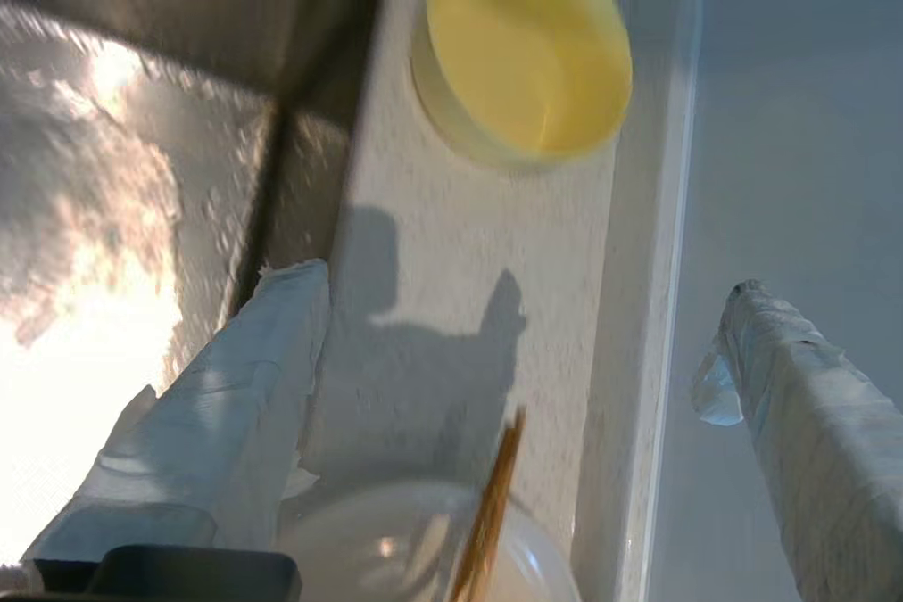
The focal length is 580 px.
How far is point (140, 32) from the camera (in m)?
0.411
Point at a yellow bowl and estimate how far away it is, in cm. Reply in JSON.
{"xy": [518, 61], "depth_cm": 32.5}
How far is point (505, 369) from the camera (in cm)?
30.8
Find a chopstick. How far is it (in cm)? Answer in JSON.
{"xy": [471, 581], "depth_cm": 27.1}
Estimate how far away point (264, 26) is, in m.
0.387
